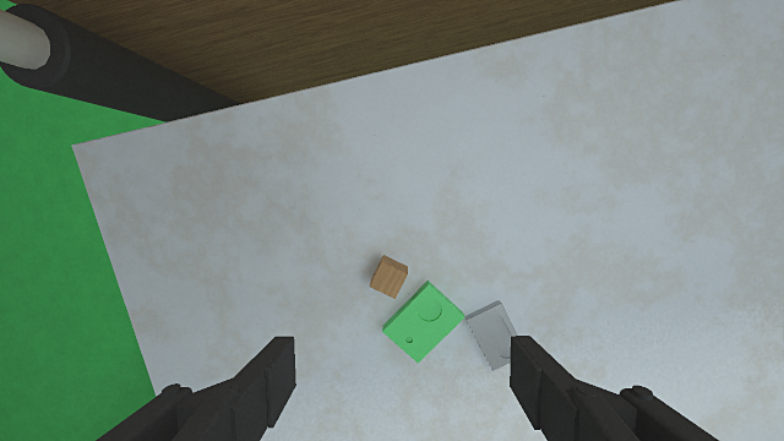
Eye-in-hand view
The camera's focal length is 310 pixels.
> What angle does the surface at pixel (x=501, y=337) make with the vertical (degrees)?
approximately 89°
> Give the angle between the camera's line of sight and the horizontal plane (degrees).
approximately 82°
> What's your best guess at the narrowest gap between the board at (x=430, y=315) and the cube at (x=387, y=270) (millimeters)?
approximately 21 mm
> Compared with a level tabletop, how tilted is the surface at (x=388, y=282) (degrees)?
approximately 0°
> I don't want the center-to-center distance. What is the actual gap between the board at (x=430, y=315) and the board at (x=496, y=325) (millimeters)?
approximately 6 mm
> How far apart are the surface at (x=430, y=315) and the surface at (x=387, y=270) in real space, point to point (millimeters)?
approximately 85 mm
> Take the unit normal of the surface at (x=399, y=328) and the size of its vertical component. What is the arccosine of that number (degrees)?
approximately 0°
